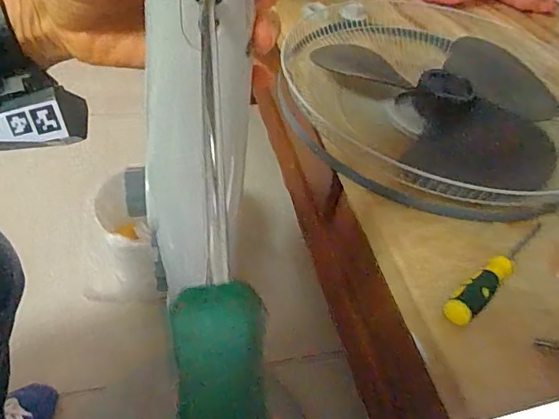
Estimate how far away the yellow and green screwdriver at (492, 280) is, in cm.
45.5
